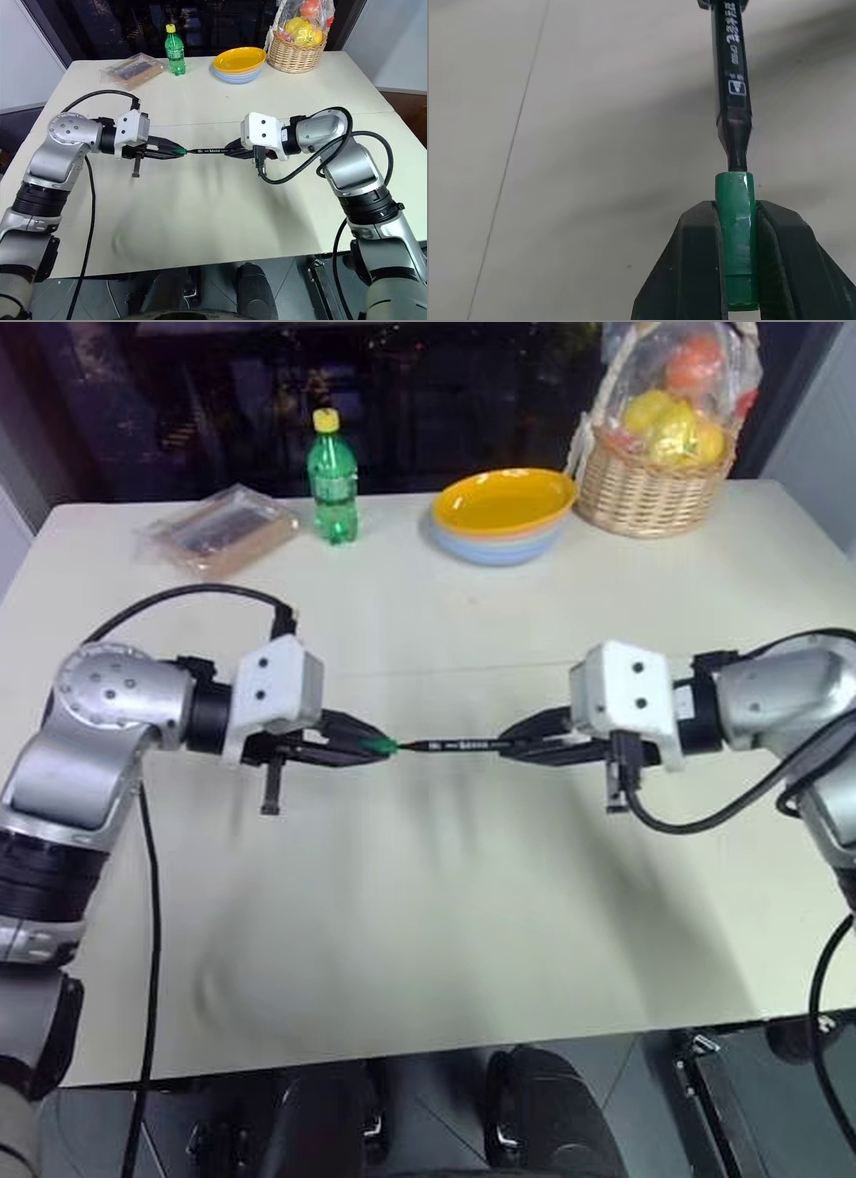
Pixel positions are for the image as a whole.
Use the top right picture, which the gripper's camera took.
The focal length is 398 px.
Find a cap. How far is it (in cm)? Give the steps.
Location: (735, 237)
Edges: (733, 171), (743, 310)
Span in the image = √((743 - 733)² + (310 - 171)²) = 139 px
Actual span ≈ 3.3 cm
Depth = focal length · actual span / span in the image = 398 · 3.3 / 139 = 9.4 cm
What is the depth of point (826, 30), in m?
0.277
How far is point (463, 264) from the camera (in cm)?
25.5
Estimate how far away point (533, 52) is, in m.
0.381
